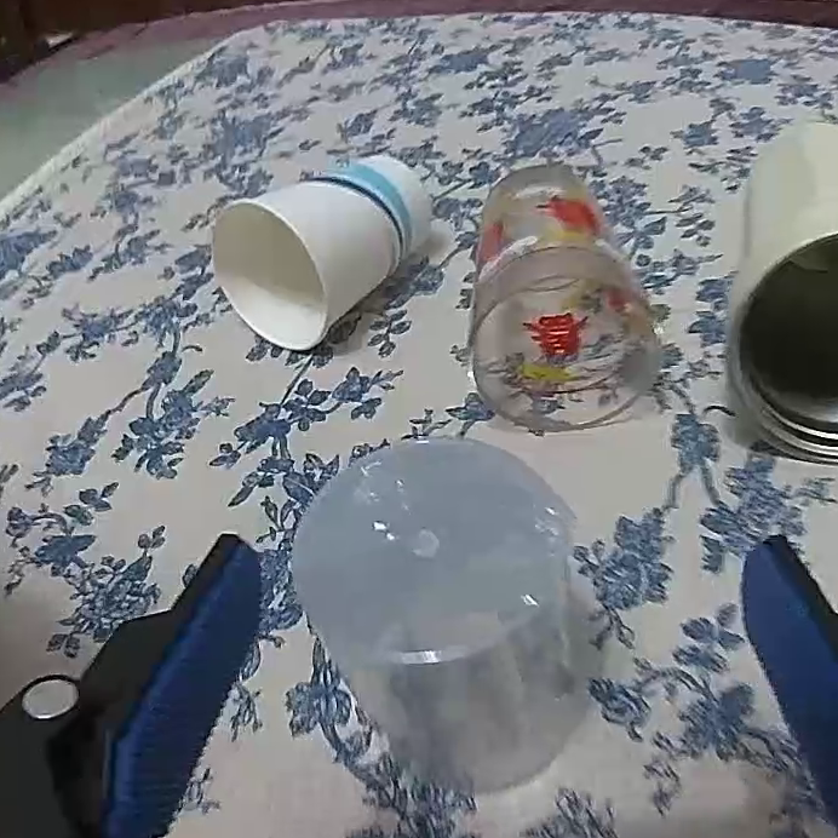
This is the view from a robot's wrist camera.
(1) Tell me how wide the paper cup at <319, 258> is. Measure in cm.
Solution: I'd put it at 5.9 cm.
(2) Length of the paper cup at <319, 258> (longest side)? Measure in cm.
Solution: Maybe 10.3 cm.
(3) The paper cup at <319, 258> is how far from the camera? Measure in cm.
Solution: Somewhere near 28.2 cm.
